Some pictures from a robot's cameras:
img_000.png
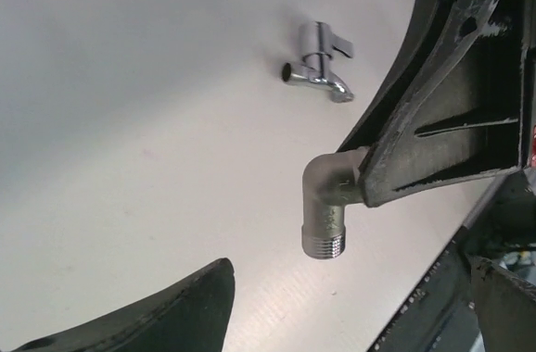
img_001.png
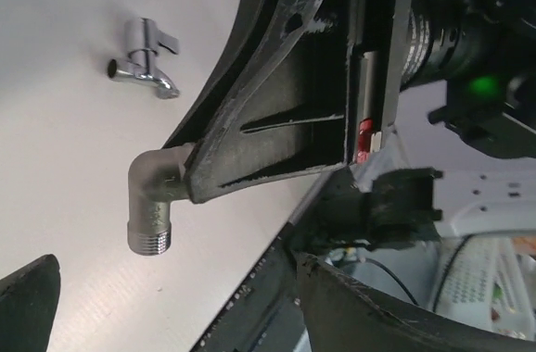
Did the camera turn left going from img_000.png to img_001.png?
no
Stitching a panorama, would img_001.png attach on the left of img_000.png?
no
